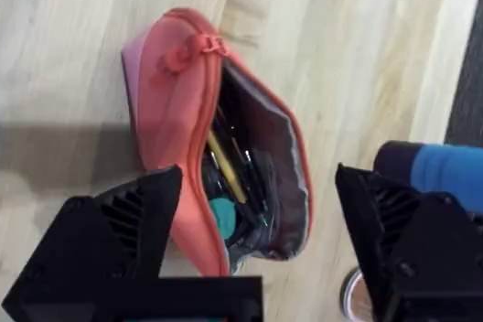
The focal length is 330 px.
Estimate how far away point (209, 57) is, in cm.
21.7
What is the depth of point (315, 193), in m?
0.401
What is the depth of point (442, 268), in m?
0.125
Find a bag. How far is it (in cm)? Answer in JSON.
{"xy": [187, 74], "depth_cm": 22.6}
